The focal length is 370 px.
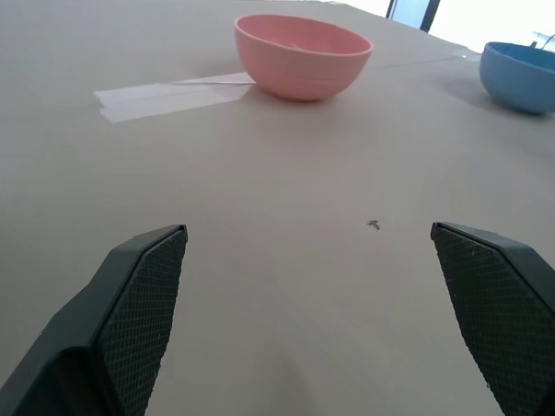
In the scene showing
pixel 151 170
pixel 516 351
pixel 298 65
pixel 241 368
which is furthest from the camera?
pixel 298 65

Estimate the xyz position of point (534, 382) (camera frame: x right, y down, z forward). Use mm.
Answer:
(45, 31, 64)

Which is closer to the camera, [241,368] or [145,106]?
[241,368]

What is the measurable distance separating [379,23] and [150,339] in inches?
31.99

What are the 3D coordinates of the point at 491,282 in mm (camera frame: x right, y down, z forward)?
(45, 16, 76)

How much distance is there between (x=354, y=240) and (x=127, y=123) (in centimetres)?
19.6

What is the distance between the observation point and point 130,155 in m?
0.249

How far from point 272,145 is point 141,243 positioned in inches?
8.26

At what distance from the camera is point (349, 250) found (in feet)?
0.661

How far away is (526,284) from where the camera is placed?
67 mm

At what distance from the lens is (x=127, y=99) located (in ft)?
1.032

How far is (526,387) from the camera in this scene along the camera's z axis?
6.6 centimetres

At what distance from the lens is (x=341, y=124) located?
333 mm

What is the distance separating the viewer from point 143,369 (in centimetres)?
7.1

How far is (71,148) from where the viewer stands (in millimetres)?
245

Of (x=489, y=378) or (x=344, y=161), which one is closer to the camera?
(x=489, y=378)

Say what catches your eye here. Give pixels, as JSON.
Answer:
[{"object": "pink bowl", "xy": [303, 54]}]

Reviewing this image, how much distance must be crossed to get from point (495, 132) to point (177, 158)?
1.069 ft
